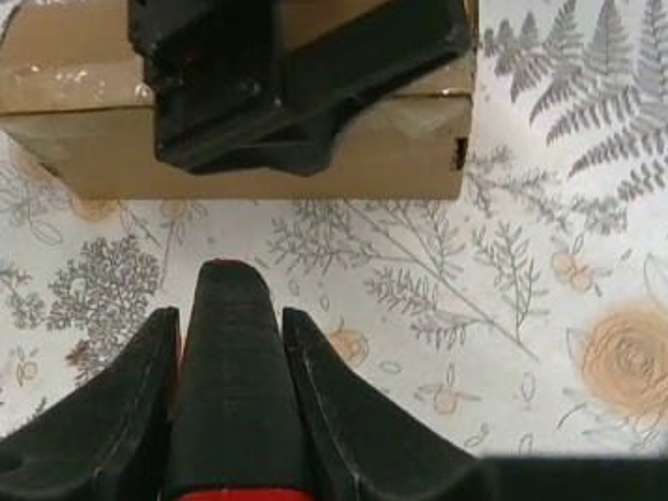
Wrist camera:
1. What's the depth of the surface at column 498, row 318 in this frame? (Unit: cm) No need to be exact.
32
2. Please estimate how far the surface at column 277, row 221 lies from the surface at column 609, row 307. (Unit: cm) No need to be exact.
14
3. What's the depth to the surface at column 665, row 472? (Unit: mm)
35
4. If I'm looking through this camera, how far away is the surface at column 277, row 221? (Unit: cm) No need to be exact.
34
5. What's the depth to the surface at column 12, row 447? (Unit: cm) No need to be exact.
8
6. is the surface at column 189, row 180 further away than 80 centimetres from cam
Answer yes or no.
no
